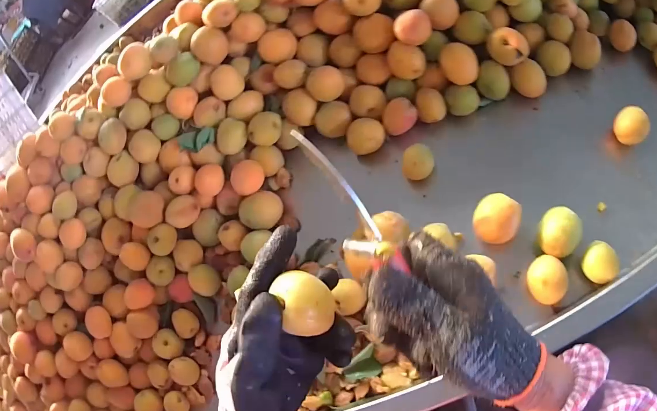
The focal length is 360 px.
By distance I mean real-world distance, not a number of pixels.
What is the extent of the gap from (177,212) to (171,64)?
0.679ft

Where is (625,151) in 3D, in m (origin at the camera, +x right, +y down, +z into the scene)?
(0.367, -0.075, 0.326)

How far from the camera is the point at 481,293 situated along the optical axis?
0.568 ft

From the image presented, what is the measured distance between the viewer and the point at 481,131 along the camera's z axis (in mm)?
411

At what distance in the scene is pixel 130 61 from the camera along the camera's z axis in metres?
0.396

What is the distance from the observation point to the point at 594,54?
0.339 meters

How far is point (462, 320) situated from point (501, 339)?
0.028 m

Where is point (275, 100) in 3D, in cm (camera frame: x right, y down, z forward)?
(-7.4, -14.5, 47.4)

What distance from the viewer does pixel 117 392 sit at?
41.3 centimetres

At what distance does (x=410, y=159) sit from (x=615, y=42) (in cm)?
36.3

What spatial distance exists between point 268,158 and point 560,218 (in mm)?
361

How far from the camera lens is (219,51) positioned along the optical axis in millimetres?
442

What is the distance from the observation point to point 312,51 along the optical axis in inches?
17.87

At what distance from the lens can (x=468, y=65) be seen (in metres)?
0.374

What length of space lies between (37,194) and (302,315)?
456 millimetres

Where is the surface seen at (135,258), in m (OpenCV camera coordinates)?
(-0.262, 0.067, 0.427)

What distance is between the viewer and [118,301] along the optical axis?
42.5 cm

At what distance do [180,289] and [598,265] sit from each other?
505 millimetres
